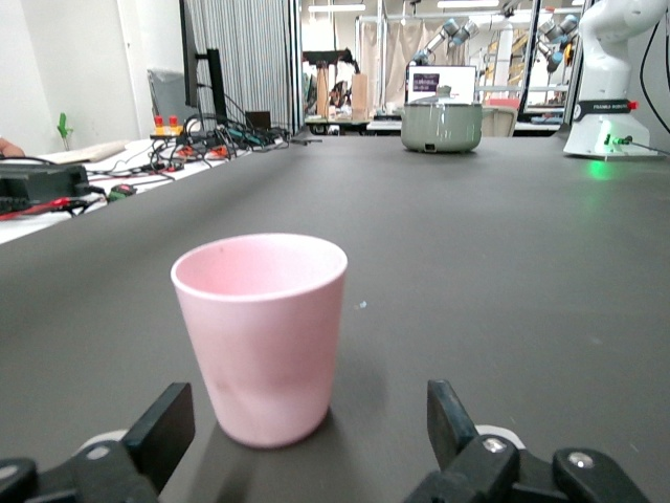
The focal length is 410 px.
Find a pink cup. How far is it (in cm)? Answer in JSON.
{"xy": [268, 350], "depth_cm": 15.8}
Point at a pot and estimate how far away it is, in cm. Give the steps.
Pixel: (438, 125)
Edges: (402, 122), (481, 126)
Size in pixels = √((481 - 402)² + (126 - 122)²) = 79 px
True size ≈ 23.3 cm
Depth = focal length × true size / size in pixels = 410 × 23.3 / 79 = 120.9 cm
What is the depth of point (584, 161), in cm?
102.2
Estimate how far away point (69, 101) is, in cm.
258.3
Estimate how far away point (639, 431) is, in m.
0.192
